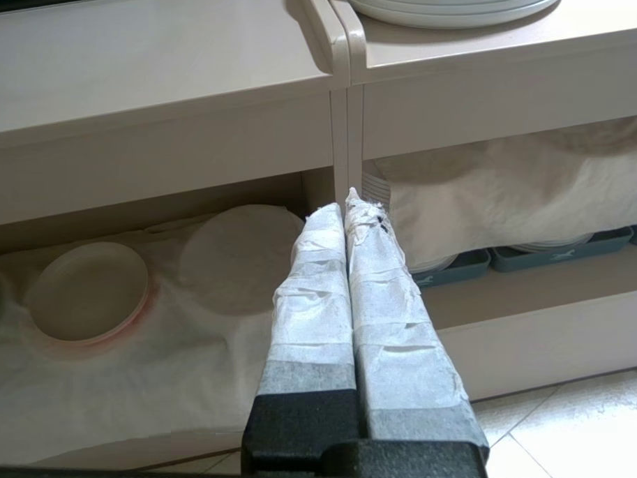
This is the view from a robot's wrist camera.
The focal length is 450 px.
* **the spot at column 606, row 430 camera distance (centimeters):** 99.9
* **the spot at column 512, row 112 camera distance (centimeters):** 44.5
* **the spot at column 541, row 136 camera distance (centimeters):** 69.5
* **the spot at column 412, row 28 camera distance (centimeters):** 41.0
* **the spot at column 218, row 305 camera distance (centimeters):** 71.8
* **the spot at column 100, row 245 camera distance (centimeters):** 78.9
